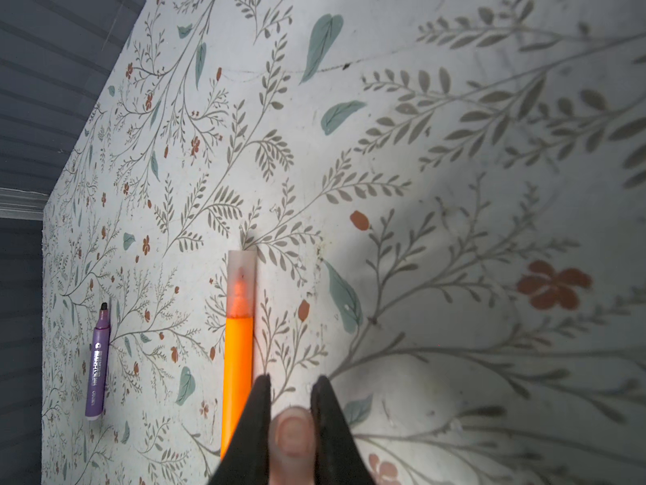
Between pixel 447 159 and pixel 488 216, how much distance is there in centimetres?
2.3

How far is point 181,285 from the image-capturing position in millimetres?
201

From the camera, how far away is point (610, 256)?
0.265 feet

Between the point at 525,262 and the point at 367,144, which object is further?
the point at 367,144

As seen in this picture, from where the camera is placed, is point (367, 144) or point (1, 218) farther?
point (1, 218)

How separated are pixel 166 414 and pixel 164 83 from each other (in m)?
0.266

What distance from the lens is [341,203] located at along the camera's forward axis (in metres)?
0.126

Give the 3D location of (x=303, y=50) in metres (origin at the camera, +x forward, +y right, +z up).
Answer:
(0.141, -0.011, 0.095)

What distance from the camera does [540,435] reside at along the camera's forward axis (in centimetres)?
8.7

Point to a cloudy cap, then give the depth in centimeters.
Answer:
(242, 277), 14.6 centimeters

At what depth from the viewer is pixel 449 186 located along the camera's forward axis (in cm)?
10.2

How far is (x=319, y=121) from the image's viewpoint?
13.4 cm

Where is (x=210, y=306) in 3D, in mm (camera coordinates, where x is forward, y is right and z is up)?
(180, -78, -41)

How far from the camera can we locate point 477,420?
9.6 cm

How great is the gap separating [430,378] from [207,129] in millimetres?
193

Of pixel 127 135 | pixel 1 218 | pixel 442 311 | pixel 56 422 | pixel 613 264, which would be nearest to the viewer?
pixel 613 264

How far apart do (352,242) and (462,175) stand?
0.156 ft

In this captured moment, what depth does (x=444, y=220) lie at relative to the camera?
0.102 meters

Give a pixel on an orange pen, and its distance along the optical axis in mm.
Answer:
(239, 357), 146 mm
